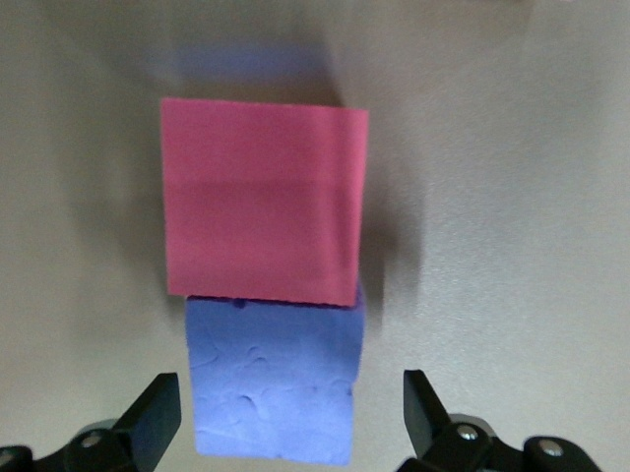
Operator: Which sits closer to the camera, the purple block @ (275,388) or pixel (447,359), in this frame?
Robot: the purple block @ (275,388)
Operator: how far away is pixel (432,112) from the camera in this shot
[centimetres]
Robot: roughly 16.2 cm
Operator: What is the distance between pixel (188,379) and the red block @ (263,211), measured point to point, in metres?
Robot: roughly 0.125 m
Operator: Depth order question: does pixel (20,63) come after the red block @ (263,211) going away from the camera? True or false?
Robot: true
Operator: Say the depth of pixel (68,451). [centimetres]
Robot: roughly 9.8 cm
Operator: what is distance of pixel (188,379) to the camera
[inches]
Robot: roughly 7.6 in
